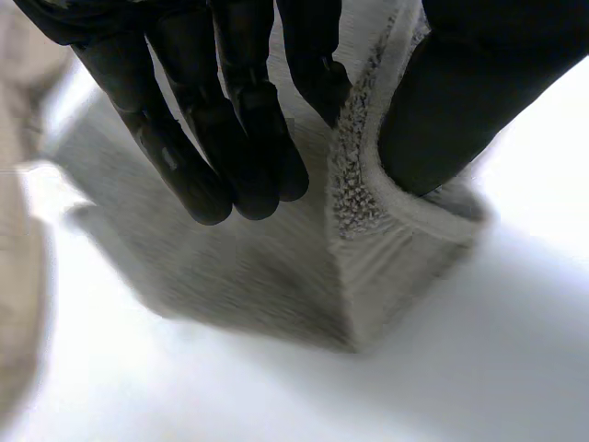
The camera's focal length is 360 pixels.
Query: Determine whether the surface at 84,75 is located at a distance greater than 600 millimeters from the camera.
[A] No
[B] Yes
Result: [A] No
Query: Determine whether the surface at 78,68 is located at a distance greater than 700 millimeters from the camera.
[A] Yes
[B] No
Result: [B] No
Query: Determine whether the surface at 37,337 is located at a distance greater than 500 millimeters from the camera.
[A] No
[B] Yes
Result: [A] No
